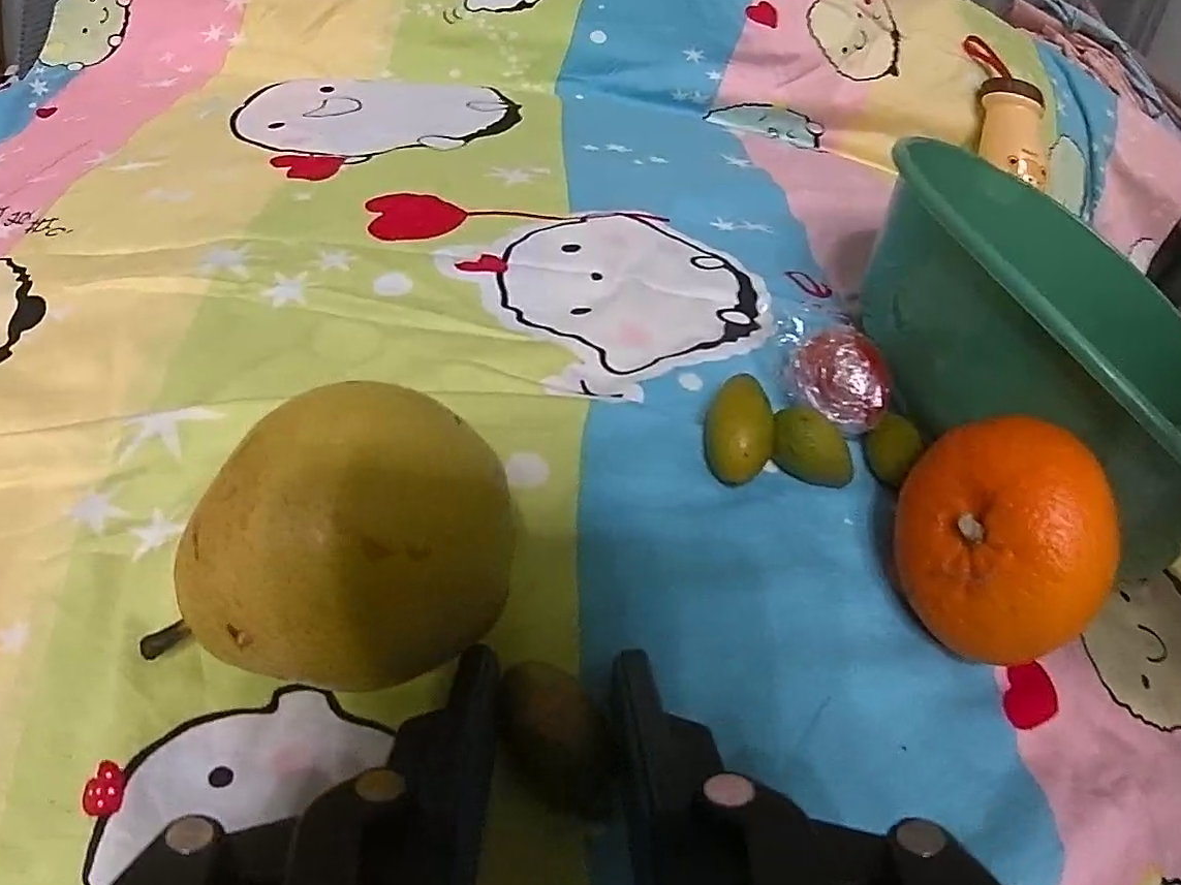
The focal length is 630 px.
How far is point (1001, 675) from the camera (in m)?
0.142
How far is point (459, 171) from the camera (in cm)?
25.6
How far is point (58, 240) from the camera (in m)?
0.184
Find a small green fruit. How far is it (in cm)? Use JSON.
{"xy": [810, 446], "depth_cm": 16.9}
